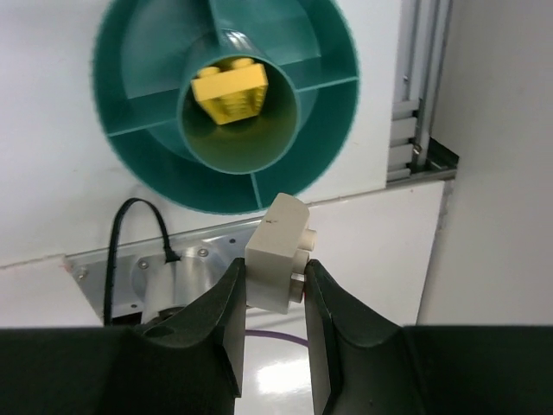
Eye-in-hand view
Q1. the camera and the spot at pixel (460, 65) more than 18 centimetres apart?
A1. yes

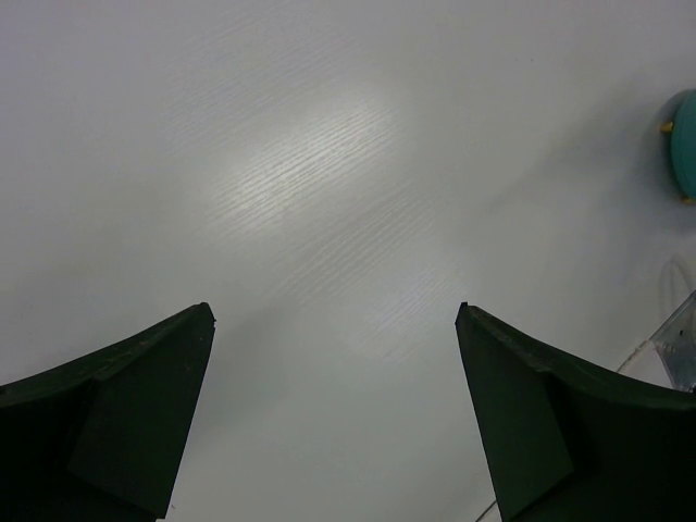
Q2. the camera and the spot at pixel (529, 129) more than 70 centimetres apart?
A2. no

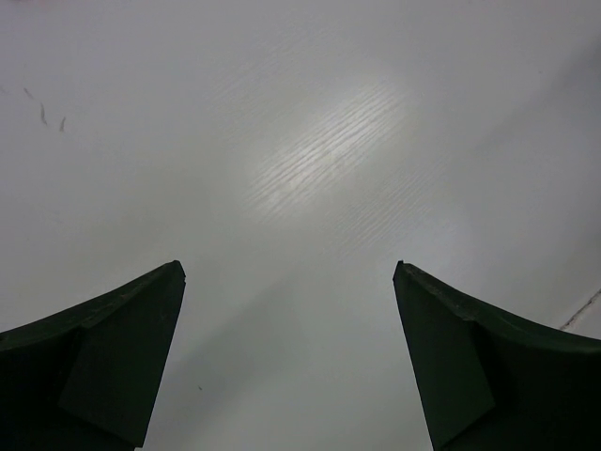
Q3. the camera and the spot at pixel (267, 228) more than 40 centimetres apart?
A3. no

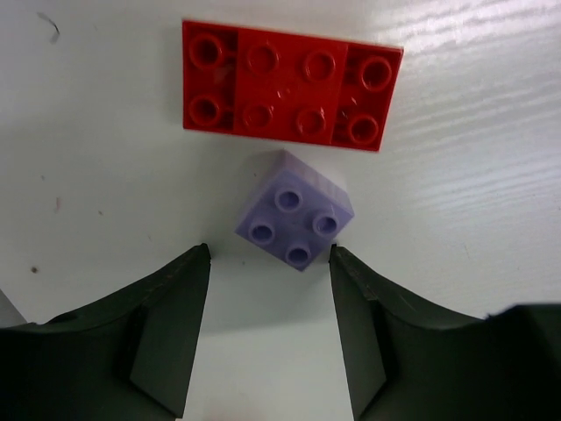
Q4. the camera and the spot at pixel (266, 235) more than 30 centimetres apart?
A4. no

